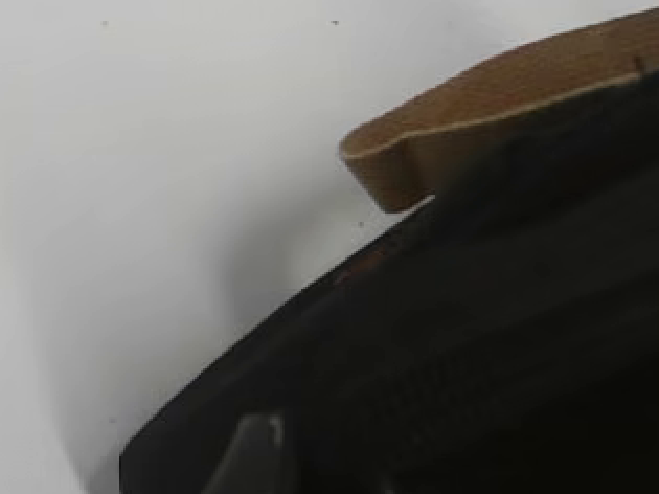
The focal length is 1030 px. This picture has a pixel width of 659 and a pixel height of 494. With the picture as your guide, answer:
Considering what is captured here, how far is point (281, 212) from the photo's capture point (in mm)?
309

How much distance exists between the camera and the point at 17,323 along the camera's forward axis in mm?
257

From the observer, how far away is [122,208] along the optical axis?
28.7 centimetres

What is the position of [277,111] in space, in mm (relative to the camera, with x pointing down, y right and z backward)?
(-44, -17, -330)

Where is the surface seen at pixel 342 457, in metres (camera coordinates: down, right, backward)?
(0.020, 0.001, -0.099)

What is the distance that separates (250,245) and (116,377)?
6.0 cm

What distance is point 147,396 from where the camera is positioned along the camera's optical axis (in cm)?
26.0

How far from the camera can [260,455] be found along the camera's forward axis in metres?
0.106

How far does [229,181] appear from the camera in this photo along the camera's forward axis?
0.308 m

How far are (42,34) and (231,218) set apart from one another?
0.081m

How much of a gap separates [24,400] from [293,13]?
0.173 meters

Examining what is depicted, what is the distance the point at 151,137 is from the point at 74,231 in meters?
0.043

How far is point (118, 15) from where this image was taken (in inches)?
12.78

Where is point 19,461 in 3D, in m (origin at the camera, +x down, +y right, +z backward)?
(0.050, -0.072, -0.239)

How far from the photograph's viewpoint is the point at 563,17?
1.371 ft

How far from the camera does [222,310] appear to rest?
28.3 centimetres
